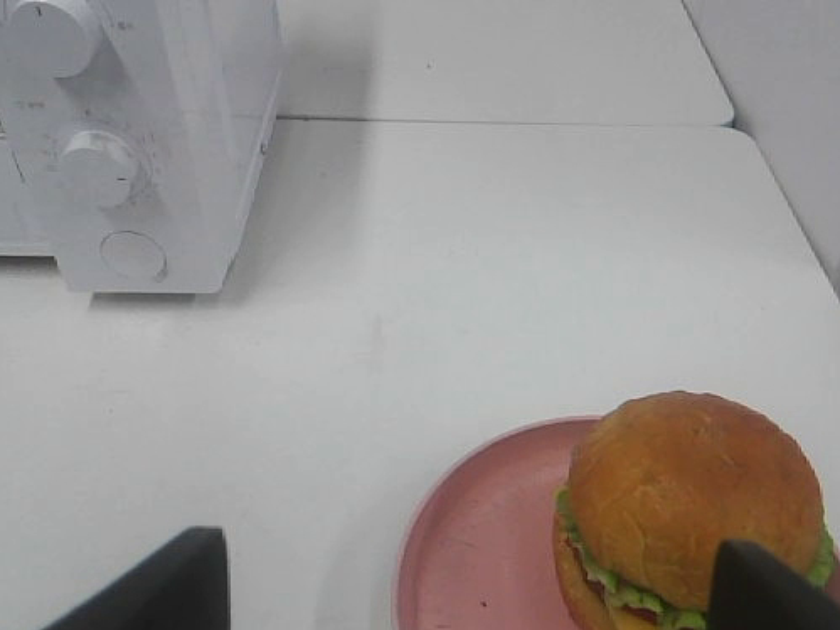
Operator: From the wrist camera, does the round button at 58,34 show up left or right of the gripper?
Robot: left
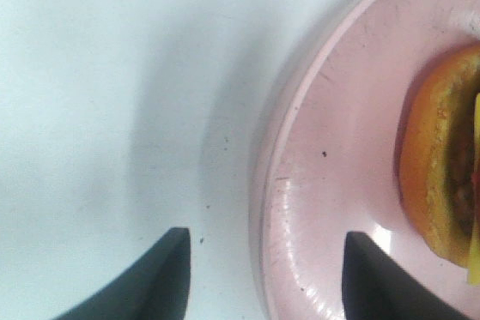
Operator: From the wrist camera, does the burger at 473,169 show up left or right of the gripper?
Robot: right
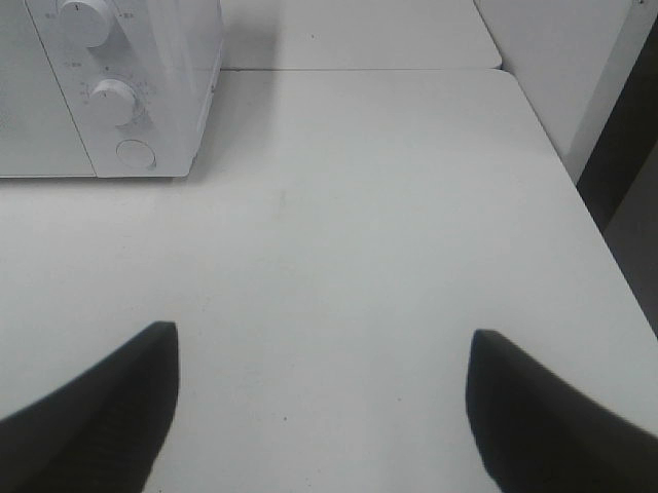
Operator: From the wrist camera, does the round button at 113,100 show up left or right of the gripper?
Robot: left
